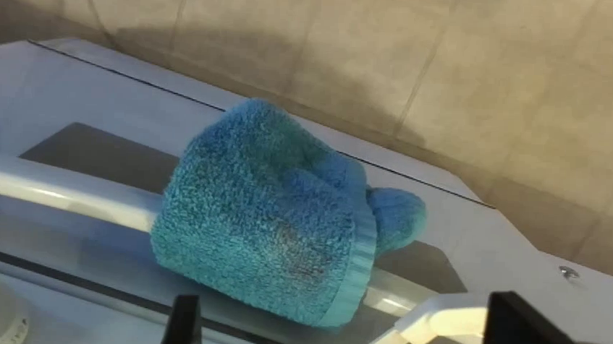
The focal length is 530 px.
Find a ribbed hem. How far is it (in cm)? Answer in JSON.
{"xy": [361, 264], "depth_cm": 27.3}
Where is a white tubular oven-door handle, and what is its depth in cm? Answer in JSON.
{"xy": [68, 192], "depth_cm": 28.4}
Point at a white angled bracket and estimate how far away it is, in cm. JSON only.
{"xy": [441, 316], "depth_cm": 24.6}
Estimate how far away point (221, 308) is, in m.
0.313
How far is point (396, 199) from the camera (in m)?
0.331
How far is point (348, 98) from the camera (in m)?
0.965
